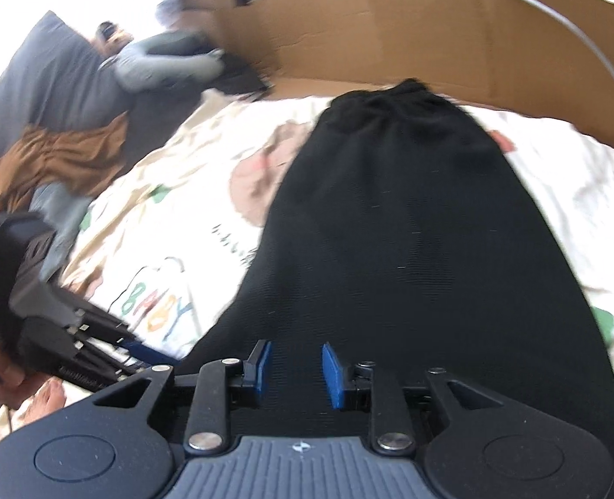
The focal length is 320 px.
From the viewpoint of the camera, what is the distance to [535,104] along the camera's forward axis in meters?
0.350

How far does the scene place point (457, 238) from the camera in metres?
0.257

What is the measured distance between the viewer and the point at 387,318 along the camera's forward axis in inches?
9.23

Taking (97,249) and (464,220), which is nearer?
(464,220)

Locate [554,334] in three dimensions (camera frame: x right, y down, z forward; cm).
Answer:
(17.7, 5.7, 17.5)

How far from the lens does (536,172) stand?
0.284 m

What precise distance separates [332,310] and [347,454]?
20.3cm

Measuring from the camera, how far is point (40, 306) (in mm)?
183

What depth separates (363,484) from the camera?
0.041m

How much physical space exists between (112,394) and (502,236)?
0.280 metres

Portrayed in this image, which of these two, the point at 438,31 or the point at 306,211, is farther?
the point at 438,31

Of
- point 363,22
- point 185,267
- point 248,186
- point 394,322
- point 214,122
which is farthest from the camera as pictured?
point 214,122

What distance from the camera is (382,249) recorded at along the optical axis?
273 mm

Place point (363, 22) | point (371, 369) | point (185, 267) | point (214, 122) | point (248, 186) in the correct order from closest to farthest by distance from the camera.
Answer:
point (371, 369) < point (185, 267) < point (248, 186) < point (363, 22) < point (214, 122)

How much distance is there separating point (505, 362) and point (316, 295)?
0.514ft

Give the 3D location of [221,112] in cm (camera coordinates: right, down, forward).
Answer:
(-16.9, -27.4, 58.8)

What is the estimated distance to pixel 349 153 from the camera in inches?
13.80

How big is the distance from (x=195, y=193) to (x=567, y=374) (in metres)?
0.478

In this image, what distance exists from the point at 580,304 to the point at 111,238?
60.4cm

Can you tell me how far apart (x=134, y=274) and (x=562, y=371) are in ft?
1.531

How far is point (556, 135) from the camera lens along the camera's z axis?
0.295 m

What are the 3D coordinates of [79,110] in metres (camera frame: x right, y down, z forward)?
(-0.554, -0.355, 0.599)

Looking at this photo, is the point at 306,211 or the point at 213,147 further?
the point at 213,147
